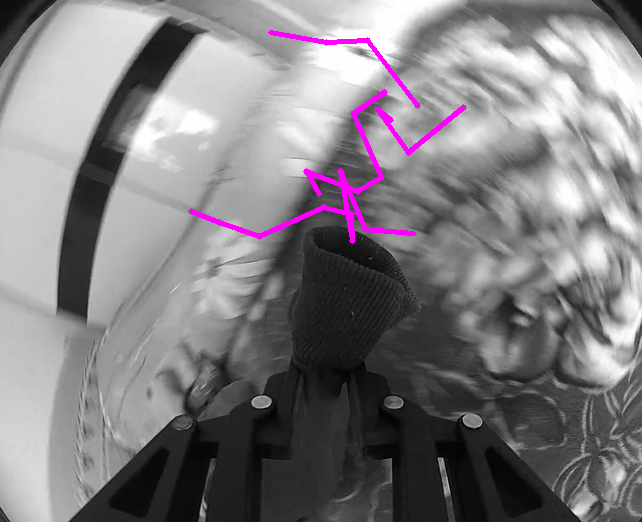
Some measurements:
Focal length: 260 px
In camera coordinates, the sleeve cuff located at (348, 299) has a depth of 8.2 cm.
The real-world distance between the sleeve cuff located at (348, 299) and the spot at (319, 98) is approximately 38.5 cm.
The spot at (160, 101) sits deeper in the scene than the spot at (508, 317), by 88.7 cm.
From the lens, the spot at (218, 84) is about 114.7 cm away.
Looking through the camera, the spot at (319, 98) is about 35.5 cm away.
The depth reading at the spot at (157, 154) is 117.2 cm.
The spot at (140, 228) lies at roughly 128.8 cm from the camera.
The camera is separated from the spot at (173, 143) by 119.3 cm.
